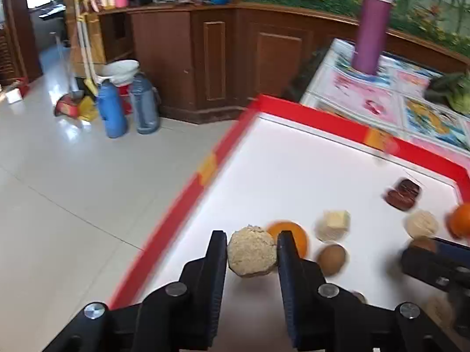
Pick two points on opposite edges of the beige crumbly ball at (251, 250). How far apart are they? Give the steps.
True span ≈ 2.3 cm
Opposite edges: (251, 225), (253, 277)
Apparent span = √((253 - 251)² + (277 - 225)²) = 52 px
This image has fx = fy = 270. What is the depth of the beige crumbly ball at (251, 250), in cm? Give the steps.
Distance = focal length · true span / apparent span = 270 · 2.3 / 52 = 11.9 cm
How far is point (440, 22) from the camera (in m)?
0.963
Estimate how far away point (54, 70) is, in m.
2.543
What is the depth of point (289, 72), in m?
1.383
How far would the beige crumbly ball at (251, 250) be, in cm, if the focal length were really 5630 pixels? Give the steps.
Distance = focal length · true span / apparent span = 5630 · 2.3 / 52 = 249.0 cm
